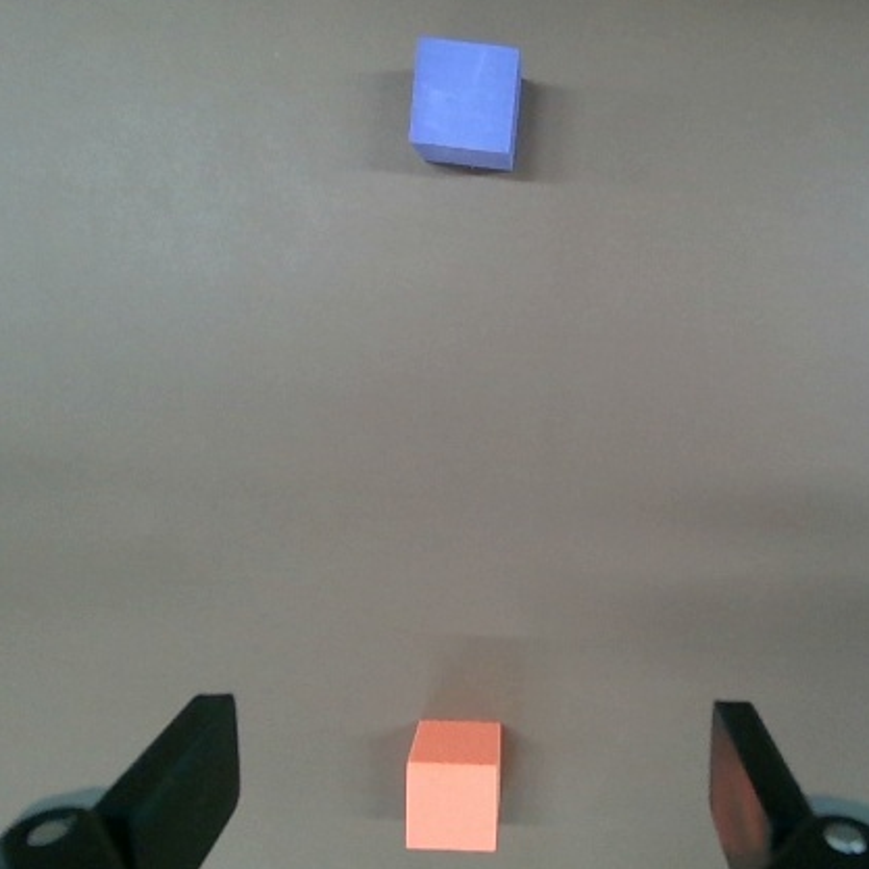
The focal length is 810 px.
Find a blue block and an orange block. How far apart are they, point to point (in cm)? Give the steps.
Blue block: at (467, 84), depth ≈ 46.5 cm
Orange block: at (453, 778), depth ≈ 53.3 cm
Difference across the image ≈ 43.2 cm
Depth difference = 53.3 - 46.5 = 6.8 cm
Total distance = √(difference across the image² + depth difference²) = √(43.2² + 6.8²) = 43.7 cm
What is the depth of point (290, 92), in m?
0.52
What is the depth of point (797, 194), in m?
0.53
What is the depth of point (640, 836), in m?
0.60
